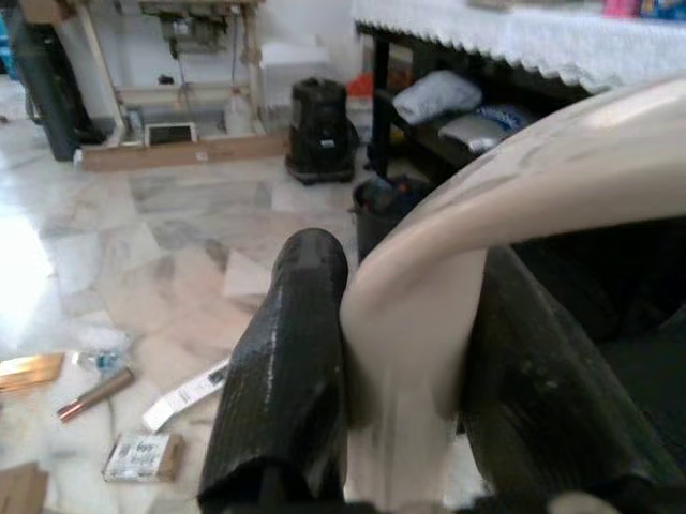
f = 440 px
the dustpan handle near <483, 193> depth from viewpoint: 0.077 meters.
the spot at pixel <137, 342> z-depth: 1.106 meters.
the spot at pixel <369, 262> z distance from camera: 0.062 meters.
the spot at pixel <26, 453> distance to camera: 0.866 meters.
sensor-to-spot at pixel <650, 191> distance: 0.061 meters.
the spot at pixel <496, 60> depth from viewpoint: 1.097 meters.
